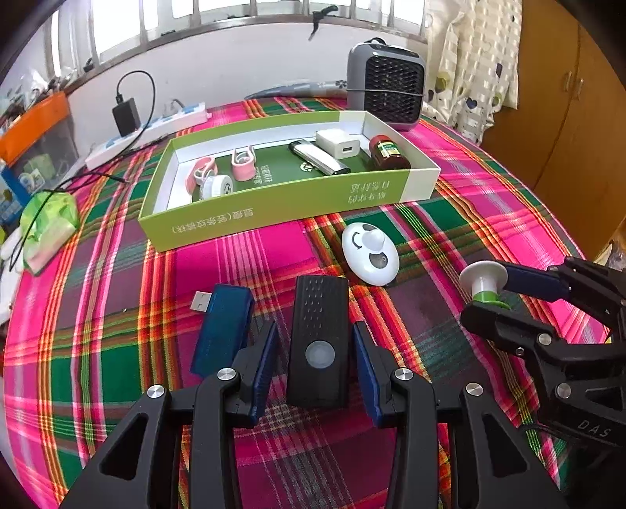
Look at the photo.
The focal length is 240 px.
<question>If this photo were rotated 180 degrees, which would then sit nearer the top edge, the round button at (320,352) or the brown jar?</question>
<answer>The round button</answer>
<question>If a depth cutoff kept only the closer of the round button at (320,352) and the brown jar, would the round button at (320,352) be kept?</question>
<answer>Yes</answer>
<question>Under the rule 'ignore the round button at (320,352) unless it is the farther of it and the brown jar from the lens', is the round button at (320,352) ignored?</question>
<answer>Yes</answer>
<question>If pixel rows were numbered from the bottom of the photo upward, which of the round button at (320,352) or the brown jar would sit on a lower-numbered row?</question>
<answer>The round button</answer>
